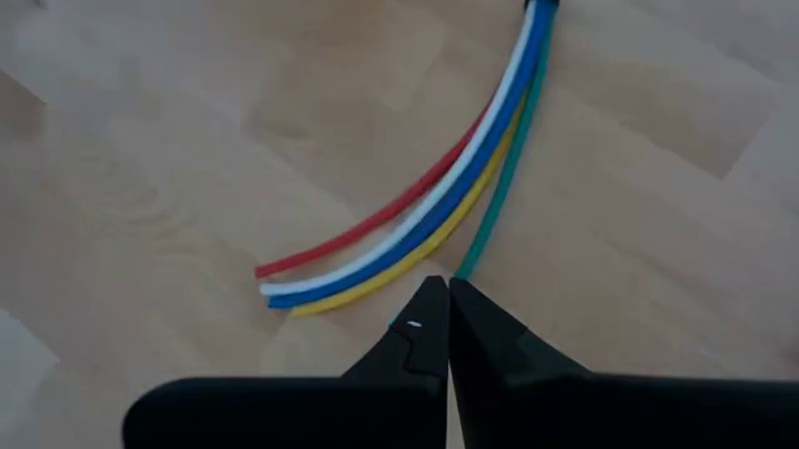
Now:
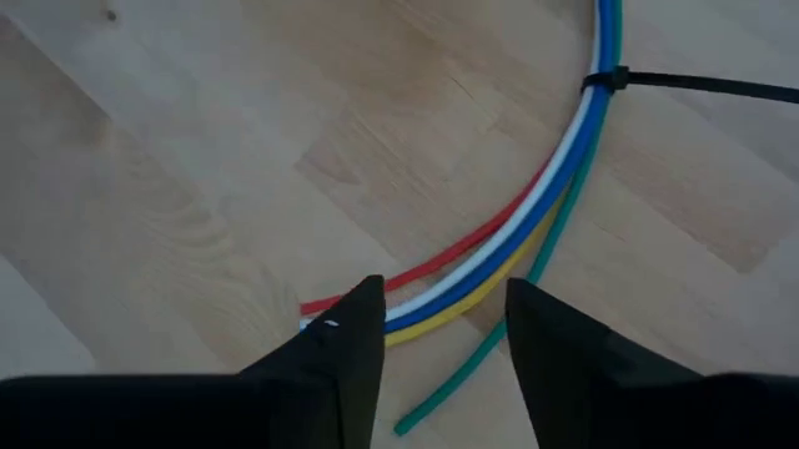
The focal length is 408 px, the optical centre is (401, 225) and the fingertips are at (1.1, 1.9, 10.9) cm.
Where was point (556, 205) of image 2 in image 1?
[510, 131]
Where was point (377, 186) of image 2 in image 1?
[327, 137]
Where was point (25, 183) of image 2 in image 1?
out of view
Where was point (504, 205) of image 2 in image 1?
[458, 139]
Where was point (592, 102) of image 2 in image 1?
[535, 19]
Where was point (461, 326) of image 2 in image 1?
[427, 268]
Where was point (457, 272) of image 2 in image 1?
[413, 217]
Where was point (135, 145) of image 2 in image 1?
[74, 130]
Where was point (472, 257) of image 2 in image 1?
[428, 196]
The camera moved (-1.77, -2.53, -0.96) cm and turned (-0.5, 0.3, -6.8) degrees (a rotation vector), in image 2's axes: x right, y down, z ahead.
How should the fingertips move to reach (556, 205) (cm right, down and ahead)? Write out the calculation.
Same point in image 1: (510, 131)
Lens distortion: small
With the camera's turn undone = (510, 131) rotated by (0.5, -0.3, 6.8) degrees = (518, 141)
Disparity in y = 141 - 205 = -64 px
Pixels from centre = 141 - 225 = -84 px
Depth = (focal length * move down - pixels from centre * move ahead) / disparity = (408 * (-2.53) - (-84) * (-0.96)) / (-64) = (-1032.24 - 80.64) / (-64) = -1112.88 / (-64) = 17.4 cm
Right of the camera = (x - centre x) * depth / focal length = (556 - 401) * 17.4 / 408 = 6.6 cm
Down from the camera = (y - centre y) * depth / focal length = (205 - 225) * 17.4 / 408 = -0.9 cm
Offset = (right, down, depth) - fingertips = (6.6, -0.9, 17.4) - (1.1, 1.9, 10.9) = (5.5, -2.8, 6.5) cm
Between the fingers? no
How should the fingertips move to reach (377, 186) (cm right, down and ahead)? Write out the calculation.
Same point in image 1: (327, 137)
Lens distortion: small
With the camera's turn undone = (327, 137) rotated by (0.5, -0.3, 6.8) degrees = (336, 125)
Disparity in y = 125 - 186 = -61 px
Pixels from centre = 125 - 225 = -100 px
Depth = (focal length * move down - pixels from centre * move ahead) / disparity = (408 * (-2.53) - (-100) * (-0.96)) / (-61) = (-1032.24 - 96) / (-61) = -1128.24 / (-61) = 18.5 cm
Right of the camera = (x - centre x) * depth / focal length = (377 - 401) * 18.5 / 408 = -1.1 cm
Down from the camera = (y - centre y) * depth / focal length = (186 - 225) * 18.5 / 408 = -1.8 cm
Offset = (right, down, depth) - fingertips = (-1.1, -1.8, 18.5) - (1.1, 1.9, 10.9) = (-2.2, -3.7, 7.6) cm
Between the fingers? no
